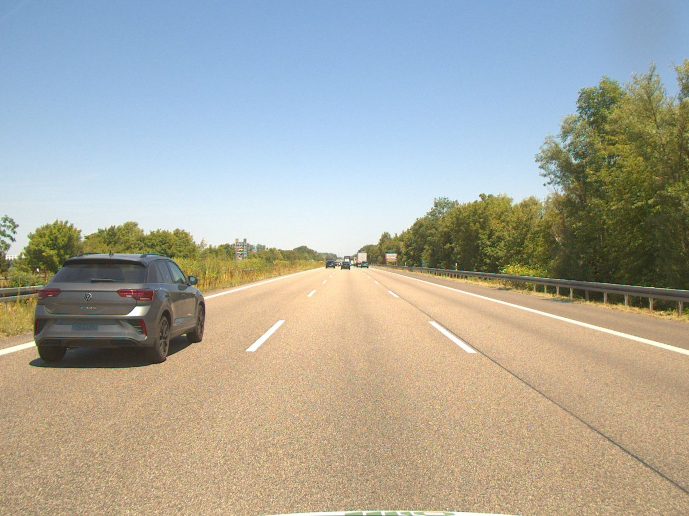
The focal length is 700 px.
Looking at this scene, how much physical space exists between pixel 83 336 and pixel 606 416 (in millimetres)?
5583

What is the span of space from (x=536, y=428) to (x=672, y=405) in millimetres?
2169

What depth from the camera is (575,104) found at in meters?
36.8

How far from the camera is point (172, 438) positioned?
606 cm

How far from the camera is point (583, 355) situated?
11.5 m

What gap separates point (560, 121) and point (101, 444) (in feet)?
110

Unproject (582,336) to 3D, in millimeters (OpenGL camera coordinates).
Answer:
(5005, -1582, -14484)

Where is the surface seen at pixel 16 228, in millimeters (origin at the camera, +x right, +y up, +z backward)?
(-29236, 2505, -62768)

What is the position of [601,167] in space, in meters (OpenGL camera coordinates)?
(12.91, 4.36, -34.58)

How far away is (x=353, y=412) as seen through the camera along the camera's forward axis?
23.6 feet

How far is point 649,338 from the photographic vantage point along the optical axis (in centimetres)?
1403

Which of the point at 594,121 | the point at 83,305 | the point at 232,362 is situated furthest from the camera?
the point at 594,121

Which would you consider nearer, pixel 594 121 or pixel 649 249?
pixel 649 249

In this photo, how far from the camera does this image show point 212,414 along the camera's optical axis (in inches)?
276

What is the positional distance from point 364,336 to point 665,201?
1824 centimetres

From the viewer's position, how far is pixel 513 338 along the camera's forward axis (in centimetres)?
1410

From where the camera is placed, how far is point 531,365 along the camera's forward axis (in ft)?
34.2

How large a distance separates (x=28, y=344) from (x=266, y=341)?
6139 mm

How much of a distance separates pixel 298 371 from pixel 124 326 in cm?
260

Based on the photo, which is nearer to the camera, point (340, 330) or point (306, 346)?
point (306, 346)

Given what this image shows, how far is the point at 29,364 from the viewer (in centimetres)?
760

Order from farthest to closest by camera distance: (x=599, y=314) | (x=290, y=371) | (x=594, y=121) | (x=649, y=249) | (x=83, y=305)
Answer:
1. (x=594, y=121)
2. (x=649, y=249)
3. (x=599, y=314)
4. (x=290, y=371)
5. (x=83, y=305)
